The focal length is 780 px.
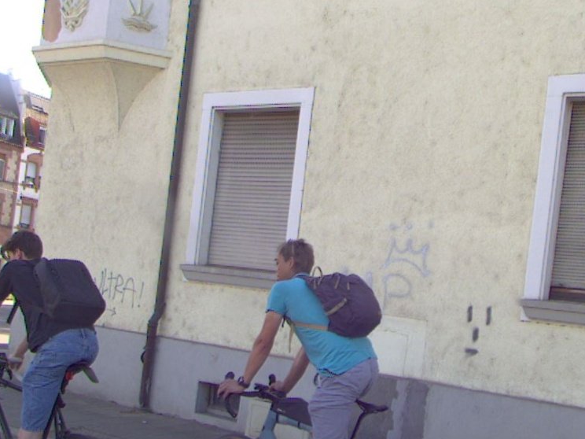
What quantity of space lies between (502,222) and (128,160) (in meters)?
4.83

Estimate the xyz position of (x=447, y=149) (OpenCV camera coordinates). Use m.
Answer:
(1.47, -0.62, 7.33)

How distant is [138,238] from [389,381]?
226 inches

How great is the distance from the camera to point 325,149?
810cm

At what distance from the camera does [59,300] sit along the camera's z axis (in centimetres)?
424

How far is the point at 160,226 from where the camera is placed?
9.36 meters

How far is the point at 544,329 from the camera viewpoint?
260 inches

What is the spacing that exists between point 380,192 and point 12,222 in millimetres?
65337

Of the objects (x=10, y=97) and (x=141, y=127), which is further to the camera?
(x=10, y=97)

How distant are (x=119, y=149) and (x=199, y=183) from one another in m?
1.40

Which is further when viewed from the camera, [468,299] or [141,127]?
[141,127]

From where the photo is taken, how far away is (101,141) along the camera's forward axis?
10154mm

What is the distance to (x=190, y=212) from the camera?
9.07 metres

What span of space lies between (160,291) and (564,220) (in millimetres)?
4566

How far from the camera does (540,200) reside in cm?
677

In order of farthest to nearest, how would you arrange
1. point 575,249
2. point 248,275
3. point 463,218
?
point 248,275
point 463,218
point 575,249

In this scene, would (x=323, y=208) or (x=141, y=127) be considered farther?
(x=141, y=127)

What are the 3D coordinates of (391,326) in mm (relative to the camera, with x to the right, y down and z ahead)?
(576, 594, 4408)

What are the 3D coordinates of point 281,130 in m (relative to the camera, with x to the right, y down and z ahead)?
(-0.10, -0.92, 8.70)

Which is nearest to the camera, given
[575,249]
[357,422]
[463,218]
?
[357,422]

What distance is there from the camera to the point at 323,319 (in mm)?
4414

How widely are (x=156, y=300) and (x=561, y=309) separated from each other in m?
4.83

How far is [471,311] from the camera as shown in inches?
273
